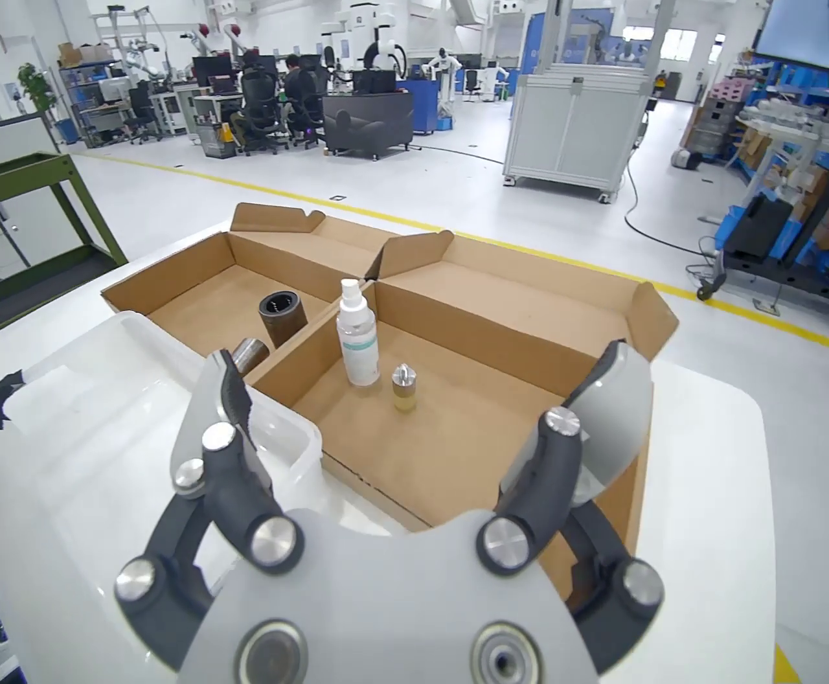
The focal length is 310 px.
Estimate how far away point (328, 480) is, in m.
0.290
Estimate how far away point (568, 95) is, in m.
1.921
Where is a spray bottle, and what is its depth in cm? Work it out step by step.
Position in the image: (357, 343)
Edge pixels: (338, 334), (376, 330)
Size in pixels = √((376 - 338)² + (334 - 330)²) = 38 px
Physical size ≈ 3.8 cm
Depth = focal length · physical size / size in pixels = 310 · 3.8 / 38 = 31.0 cm
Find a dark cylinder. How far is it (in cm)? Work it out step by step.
Position in the image: (283, 318)
Edge pixels: (264, 325), (302, 307)
Size in pixels = √((302 - 264)² + (325 - 307)²) = 42 px
Physical size ≈ 4.9 cm
Depth = focal length · physical size / size in pixels = 310 · 4.9 / 42 = 36.2 cm
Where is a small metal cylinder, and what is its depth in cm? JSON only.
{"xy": [250, 353], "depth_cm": 35.4}
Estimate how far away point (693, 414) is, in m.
0.324
